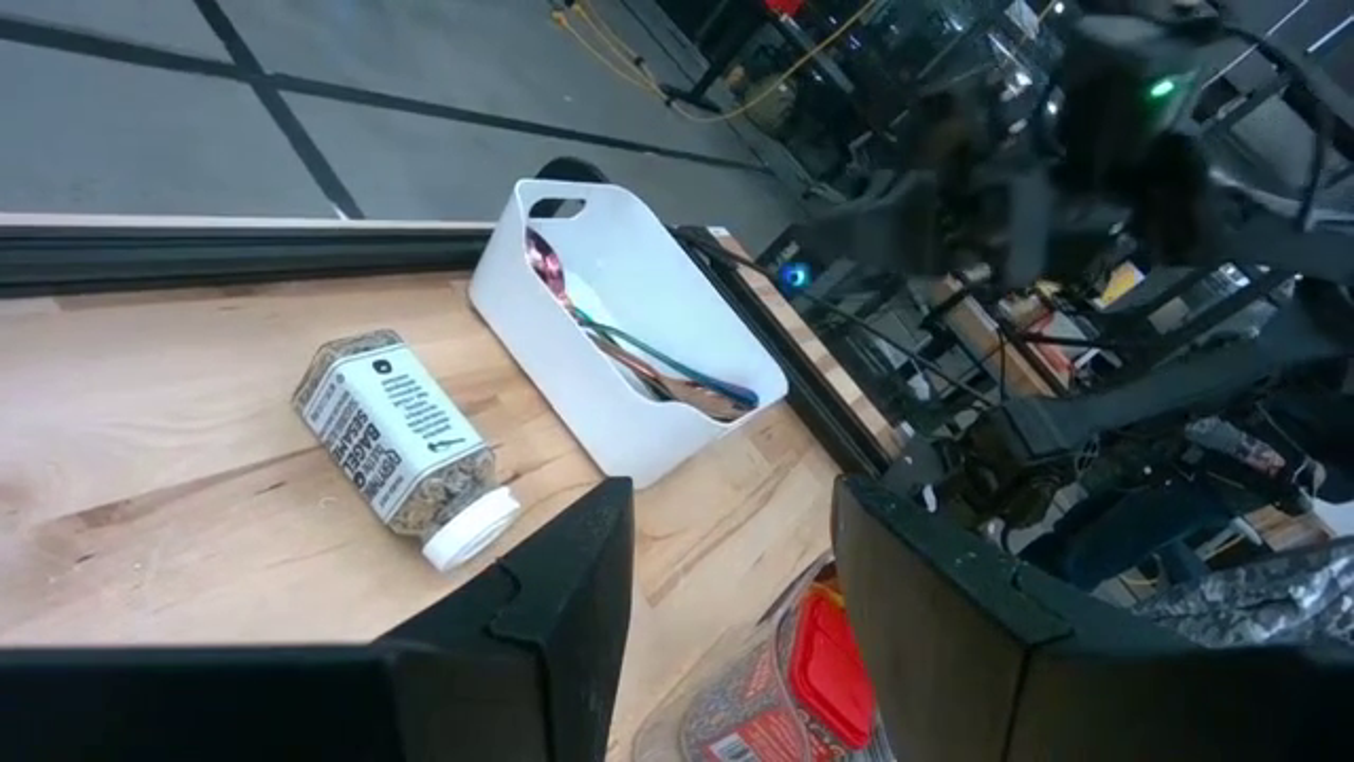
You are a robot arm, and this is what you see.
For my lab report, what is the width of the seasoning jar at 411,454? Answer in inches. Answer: 2.2 in.
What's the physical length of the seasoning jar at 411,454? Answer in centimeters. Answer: 11.0 cm.
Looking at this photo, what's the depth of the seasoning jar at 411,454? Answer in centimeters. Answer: 28.5 cm.
